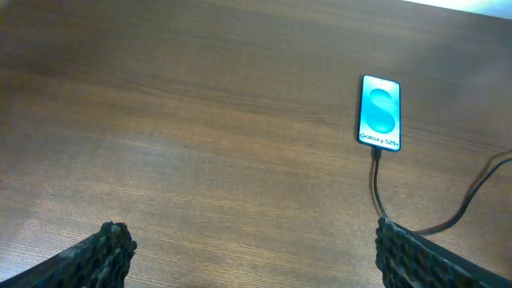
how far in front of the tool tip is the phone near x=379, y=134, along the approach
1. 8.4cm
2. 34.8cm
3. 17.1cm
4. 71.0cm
2. 34.8cm
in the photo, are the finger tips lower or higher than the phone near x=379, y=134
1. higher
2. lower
2. lower
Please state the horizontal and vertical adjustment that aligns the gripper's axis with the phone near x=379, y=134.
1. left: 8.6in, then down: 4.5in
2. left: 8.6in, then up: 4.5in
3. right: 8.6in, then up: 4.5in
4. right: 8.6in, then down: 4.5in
4. right: 8.6in, then down: 4.5in
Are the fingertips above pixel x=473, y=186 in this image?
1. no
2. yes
1. no
